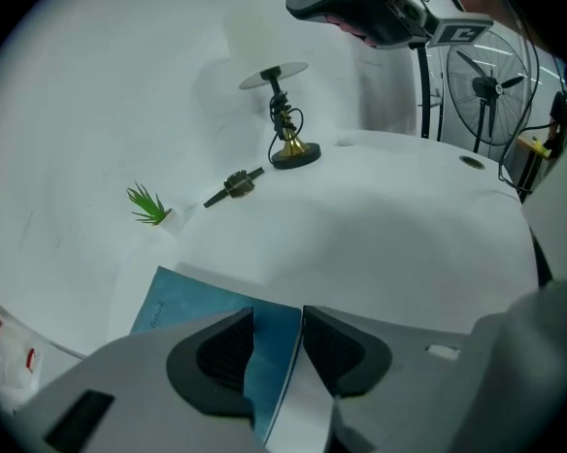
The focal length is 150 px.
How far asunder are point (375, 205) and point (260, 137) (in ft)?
1.145

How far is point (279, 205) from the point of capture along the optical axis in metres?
0.243

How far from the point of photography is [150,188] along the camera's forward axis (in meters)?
0.268

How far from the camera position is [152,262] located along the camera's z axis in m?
0.232

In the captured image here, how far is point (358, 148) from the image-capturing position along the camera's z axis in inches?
13.08

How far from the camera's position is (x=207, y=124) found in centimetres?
28.7

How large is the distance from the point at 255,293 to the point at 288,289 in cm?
3.6

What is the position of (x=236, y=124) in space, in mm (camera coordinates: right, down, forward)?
(-119, -263, 326)

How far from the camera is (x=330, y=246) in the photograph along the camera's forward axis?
16.3 cm

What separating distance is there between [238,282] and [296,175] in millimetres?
240

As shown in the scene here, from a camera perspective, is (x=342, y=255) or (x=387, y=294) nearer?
(x=387, y=294)

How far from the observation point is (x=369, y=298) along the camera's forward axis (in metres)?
0.114

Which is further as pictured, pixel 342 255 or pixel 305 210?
pixel 305 210

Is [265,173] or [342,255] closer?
[342,255]

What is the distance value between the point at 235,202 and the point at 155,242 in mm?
216

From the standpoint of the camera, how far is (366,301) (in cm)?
11.3

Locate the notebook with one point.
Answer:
[188,308]

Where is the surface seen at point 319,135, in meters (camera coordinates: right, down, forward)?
(0.134, -0.336, 0.486)
